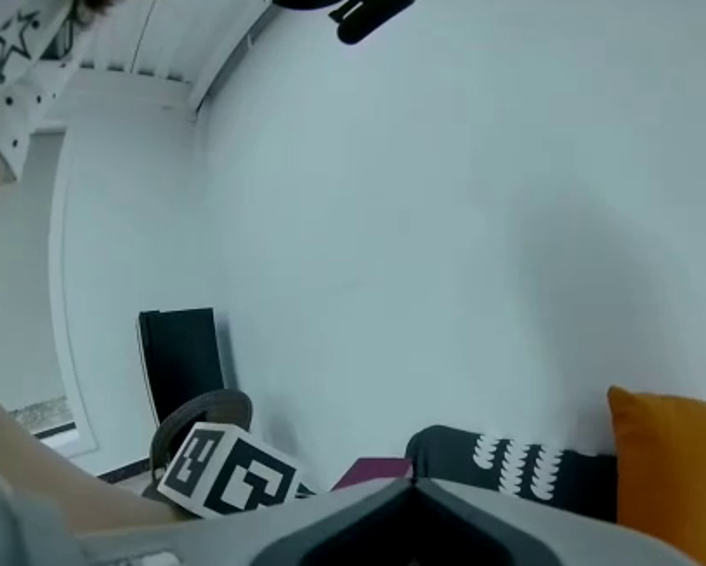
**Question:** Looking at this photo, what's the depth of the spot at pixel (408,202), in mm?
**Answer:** 636 millimeters.

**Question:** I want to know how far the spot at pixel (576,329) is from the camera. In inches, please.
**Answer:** 13.8 inches.

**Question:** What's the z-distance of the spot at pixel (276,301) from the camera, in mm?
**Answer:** 1078 millimeters.

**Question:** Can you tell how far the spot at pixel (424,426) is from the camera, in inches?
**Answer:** 22.5 inches.

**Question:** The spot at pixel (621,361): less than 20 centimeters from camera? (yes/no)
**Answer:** No.

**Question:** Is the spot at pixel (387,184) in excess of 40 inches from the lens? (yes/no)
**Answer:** No.

